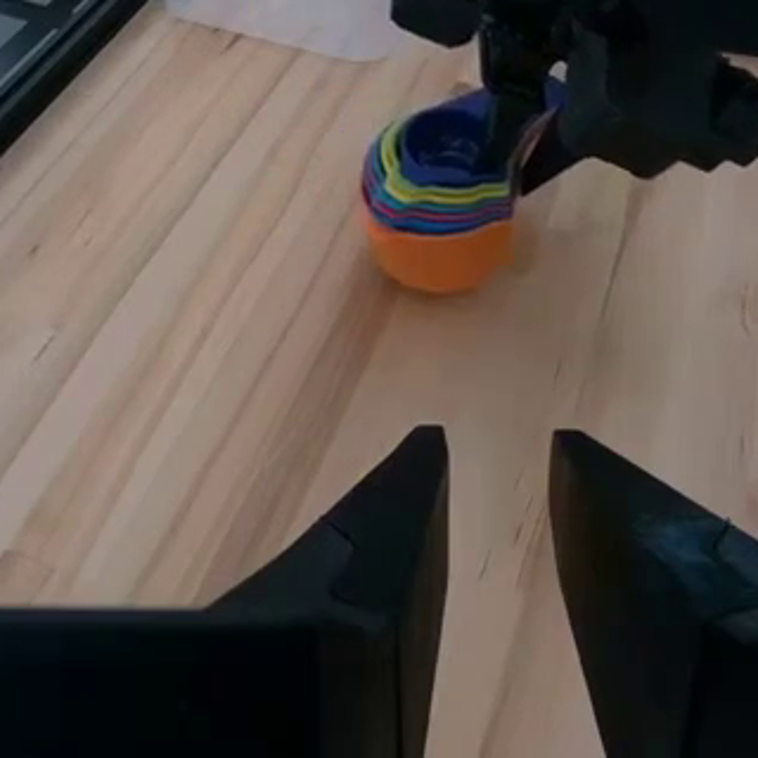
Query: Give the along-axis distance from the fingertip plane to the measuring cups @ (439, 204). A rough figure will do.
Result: About 27 centimetres
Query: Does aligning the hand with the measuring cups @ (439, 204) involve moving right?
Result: No
